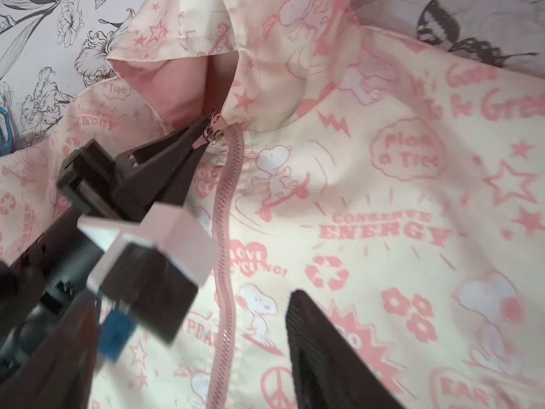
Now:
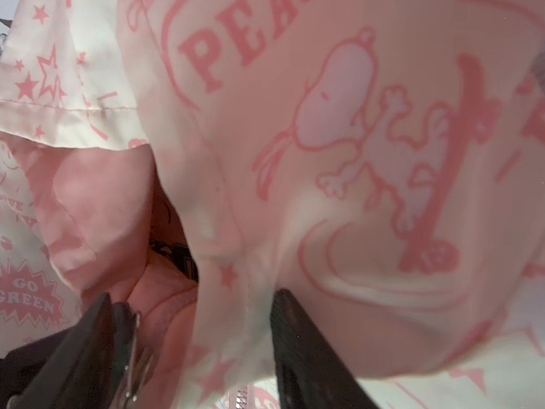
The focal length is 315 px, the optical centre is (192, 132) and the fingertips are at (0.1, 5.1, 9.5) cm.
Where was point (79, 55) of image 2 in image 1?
[180, 13]
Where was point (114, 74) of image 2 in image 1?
[196, 20]
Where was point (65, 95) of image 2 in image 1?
[169, 32]
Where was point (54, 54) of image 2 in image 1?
[161, 21]
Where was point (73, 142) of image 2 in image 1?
[167, 56]
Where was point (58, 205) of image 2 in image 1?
[157, 89]
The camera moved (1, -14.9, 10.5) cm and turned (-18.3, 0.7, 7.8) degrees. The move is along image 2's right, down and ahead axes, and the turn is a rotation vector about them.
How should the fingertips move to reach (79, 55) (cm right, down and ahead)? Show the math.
Same point in image 1: (180, 13)
Lens distortion: small, but non-square pixels can throw off triangulation
Depth ≈ 12.3 cm
Right of the camera ≈ -4.4 cm
Down from the camera ≈ -2.8 cm
Offset = (right, down, depth) - fingertips = (-4.4, -2.8, 12.3) - (0.1, 5.1, 9.5) = (-4.5, -7.9, 2.8) cm
Between the fingers? no
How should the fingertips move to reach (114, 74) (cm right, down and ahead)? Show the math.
Same point in image 1: (196, 20)
Lens distortion: small, but non-square pixels can throw off triangulation
Depth ≈ 11.8 cm
Right of the camera = (x - centre x) × depth / focal length = (114 - 192) × 11.8 / 315 = -2.9 cm
Down from the camera = (y - centre y) × depth / focal length = (74 - 132) × 11.8 / 315 = -2.2 cm
Offset = (right, down, depth) - fingertips = (-2.9, -2.2, 11.8) - (0.1, 5.1, 9.5) = (-3.0, -7.3, 2.3) cm
Between the fingers? no
